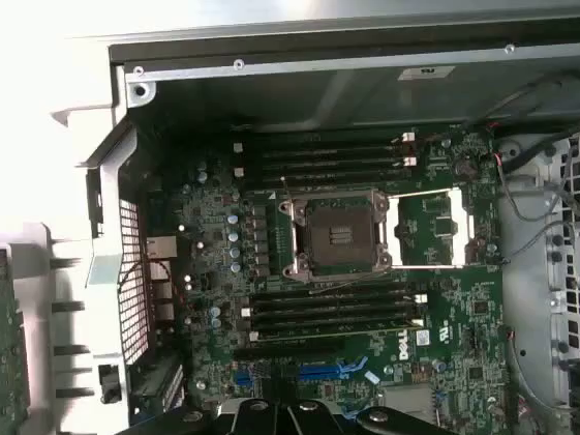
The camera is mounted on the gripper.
| the motherboard at pixel 324,264 width | 300 millimeters. |
